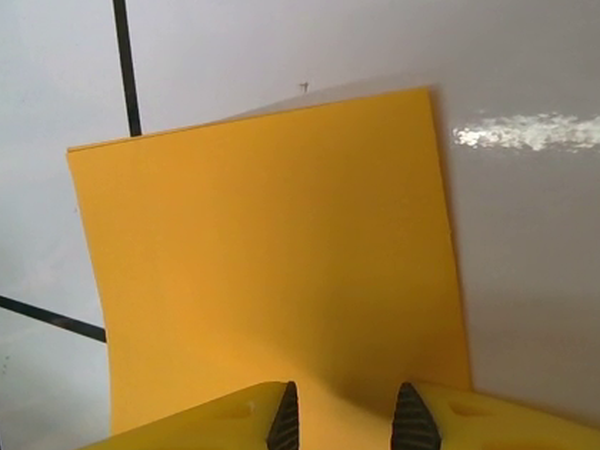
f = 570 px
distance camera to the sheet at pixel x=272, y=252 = 10.2 cm
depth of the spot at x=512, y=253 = 7.5 cm
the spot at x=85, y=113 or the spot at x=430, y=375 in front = the spot at x=430, y=375
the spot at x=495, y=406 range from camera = 7.7 cm
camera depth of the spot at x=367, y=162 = 8.6 cm
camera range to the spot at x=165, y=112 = 11.2 cm
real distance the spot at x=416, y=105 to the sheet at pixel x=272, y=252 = 3.9 cm
